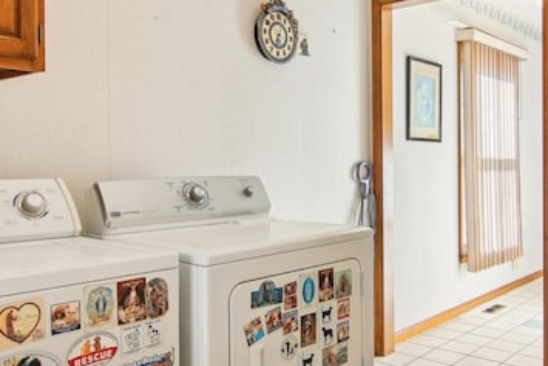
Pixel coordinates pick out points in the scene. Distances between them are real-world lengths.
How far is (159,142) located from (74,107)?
36 cm

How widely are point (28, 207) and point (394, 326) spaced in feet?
8.20

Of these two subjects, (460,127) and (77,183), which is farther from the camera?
(460,127)

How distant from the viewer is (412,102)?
3801 millimetres

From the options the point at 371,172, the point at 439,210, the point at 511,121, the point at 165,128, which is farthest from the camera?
the point at 511,121

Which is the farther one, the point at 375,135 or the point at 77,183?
the point at 375,135

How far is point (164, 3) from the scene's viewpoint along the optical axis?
7.68 ft

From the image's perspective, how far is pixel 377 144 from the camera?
343cm

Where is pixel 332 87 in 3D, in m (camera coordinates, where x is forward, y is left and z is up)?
(3.18, -0.32, 0.52)

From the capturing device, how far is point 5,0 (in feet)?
5.23

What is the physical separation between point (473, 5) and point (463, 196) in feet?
4.80

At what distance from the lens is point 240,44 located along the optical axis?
2636 mm

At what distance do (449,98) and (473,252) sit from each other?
46.1 inches

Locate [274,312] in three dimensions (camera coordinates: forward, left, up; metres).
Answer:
(1.65, 0.00, -0.35)

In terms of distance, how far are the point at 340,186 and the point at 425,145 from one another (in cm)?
102

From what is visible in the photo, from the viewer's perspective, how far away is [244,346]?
1579mm

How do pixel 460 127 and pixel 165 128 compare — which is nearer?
pixel 165 128

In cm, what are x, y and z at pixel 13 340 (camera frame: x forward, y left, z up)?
(122, 49, -30)

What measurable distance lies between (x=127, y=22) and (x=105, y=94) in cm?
29

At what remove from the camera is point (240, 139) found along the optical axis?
2654 millimetres

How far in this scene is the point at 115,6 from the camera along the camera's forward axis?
2190 mm

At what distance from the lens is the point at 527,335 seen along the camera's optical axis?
382 cm

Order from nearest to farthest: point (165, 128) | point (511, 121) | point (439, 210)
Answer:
1. point (165, 128)
2. point (439, 210)
3. point (511, 121)
